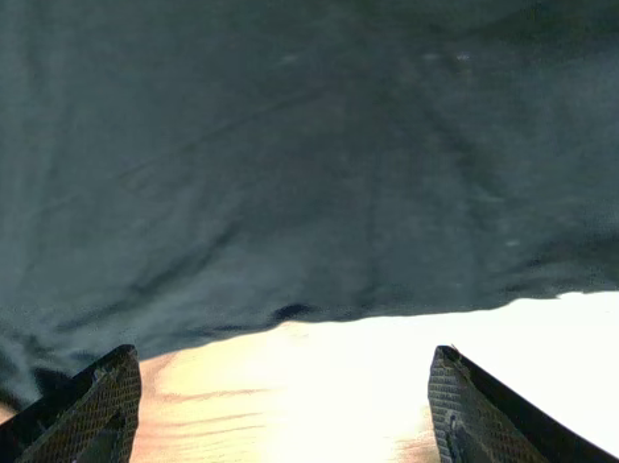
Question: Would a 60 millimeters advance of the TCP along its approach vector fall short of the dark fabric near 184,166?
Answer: yes

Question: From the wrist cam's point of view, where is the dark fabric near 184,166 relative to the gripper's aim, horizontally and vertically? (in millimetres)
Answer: left 51 millimeters, up 8 millimeters

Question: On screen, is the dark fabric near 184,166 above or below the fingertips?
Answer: above

